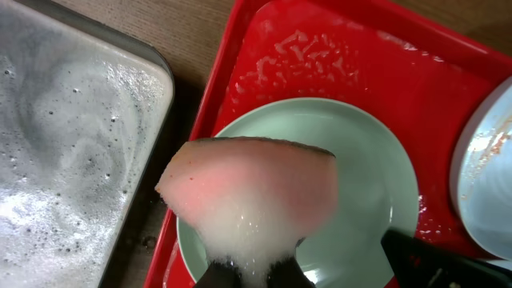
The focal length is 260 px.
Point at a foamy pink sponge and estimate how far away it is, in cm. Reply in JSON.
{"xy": [252, 188], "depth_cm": 7.6}
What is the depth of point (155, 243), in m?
0.206
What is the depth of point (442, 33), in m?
0.188
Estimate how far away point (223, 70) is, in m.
0.179
